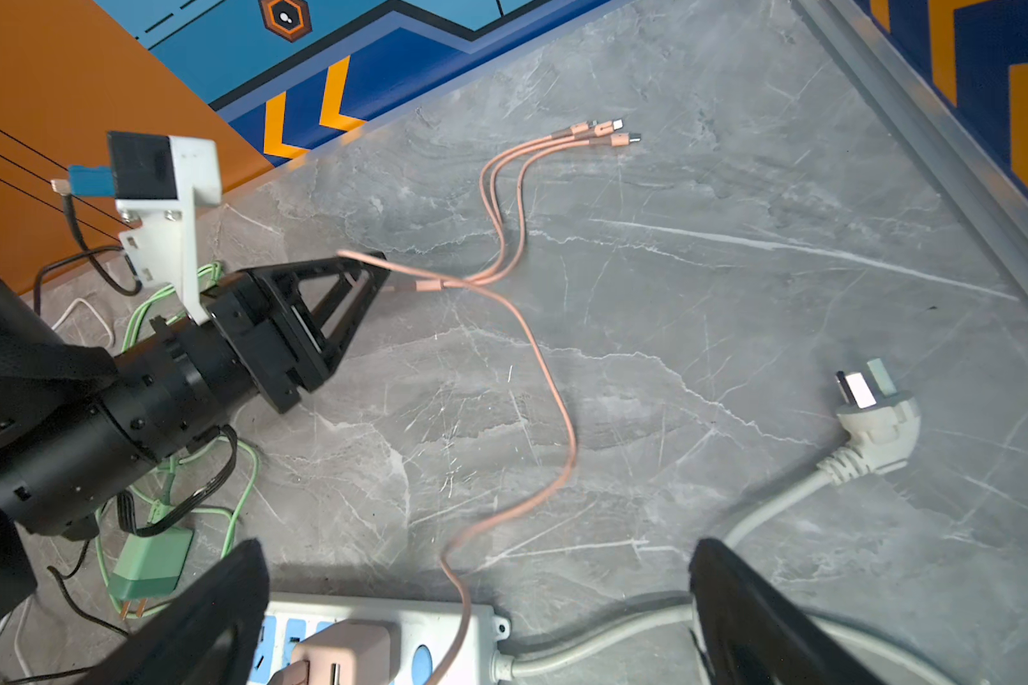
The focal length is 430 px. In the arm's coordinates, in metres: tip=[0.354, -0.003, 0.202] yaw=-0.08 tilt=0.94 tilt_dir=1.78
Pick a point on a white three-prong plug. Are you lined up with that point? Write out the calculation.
White three-prong plug: pixel (875, 415)
Where the gripper would land if lowered straight down: (596, 541)
Gap right in the image ≈ 0.142 m
Gap up in the image ≈ 0.056 m
Image right, in the arm's axes = (cos(yaw), sin(yaw)) = (cos(-0.08), sin(-0.08)) = (0.997, -0.080)
Image up, in the arm's axes = (-sin(yaw), cos(yaw)) = (0.080, 0.997)
Move = gap right * image right + gap up * image up = 0.142 * (0.997, -0.080) + 0.056 * (0.080, 0.997) = (0.146, 0.044) m
Target = tip + move = (0.354, -0.003) + (0.146, 0.044) = (0.500, 0.041) m
Distance to move = sqrt(0.146^2 + 0.044^2) = 0.152 m
Lined up (within 0.02 m)? 0.152 >= 0.02, so no
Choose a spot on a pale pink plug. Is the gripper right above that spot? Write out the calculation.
Pale pink plug: pixel (345, 664)
Where the gripper would land if lowered straight down: (596, 541)
Gap right in the image ≈ -0.118 m
Gap up in the image ≈ -0.052 m
Image right, in the arm's axes = (cos(yaw), sin(yaw)) = (cos(-0.08), sin(-0.08)) = (0.997, -0.080)
Image up, in the arm's axes = (-sin(yaw), cos(yaw)) = (0.080, 0.997)
Move = gap right * image right + gap up * image up = -0.118 * (0.997, -0.080) + (-0.052) * (0.080, 0.997) = (-0.122, -0.042) m
Target = tip + move = (0.354, -0.003) + (-0.122, -0.042) = (0.232, -0.045) m
Distance to move = sqrt((-0.122)^2 + (-0.042)^2) = 0.129 m
Lined up (within 0.02 m)? 0.129 >= 0.02, so no
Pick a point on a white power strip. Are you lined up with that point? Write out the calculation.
White power strip: pixel (456, 634)
Where the gripper would land if lowered straight down: (596, 541)
Gap right in the image ≈ -0.079 m
Gap up in the image ≈ -0.045 m
Image right, in the arm's axes = (cos(yaw), sin(yaw)) = (cos(-0.08), sin(-0.08)) = (0.997, -0.080)
Image up, in the arm's axes = (-sin(yaw), cos(yaw)) = (0.080, 0.997)
Move = gap right * image right + gap up * image up = -0.079 * (0.997, -0.080) + (-0.045) * (0.080, 0.997) = (-0.082, -0.039) m
Target = tip + move = (0.354, -0.003) + (-0.082, -0.039) = (0.272, -0.042) m
Distance to move = sqrt((-0.082)^2 + (-0.039)^2) = 0.091 m
Lined up (within 0.02 m)? 0.091 >= 0.02, so no
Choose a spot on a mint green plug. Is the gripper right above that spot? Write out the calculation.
Mint green plug: pixel (151, 568)
Where the gripper would land if lowered straight down: (596, 541)
Gap right in the image ≈ -0.339 m
Gap up in the image ≈ -0.024 m
Image right, in the arm's axes = (cos(yaw), sin(yaw)) = (cos(-0.08), sin(-0.08)) = (0.997, -0.080)
Image up, in the arm's axes = (-sin(yaw), cos(yaw)) = (0.080, 0.997)
Move = gap right * image right + gap up * image up = -0.339 * (0.997, -0.080) + (-0.024) * (0.080, 0.997) = (-0.340, 0.003) m
Target = tip + move = (0.354, -0.003) + (-0.340, 0.003) = (0.014, 0.000) m
Distance to move = sqrt((-0.340)^2 + 0.003^2) = 0.340 m
Lined up (within 0.02 m)? 0.340 >= 0.02, so no
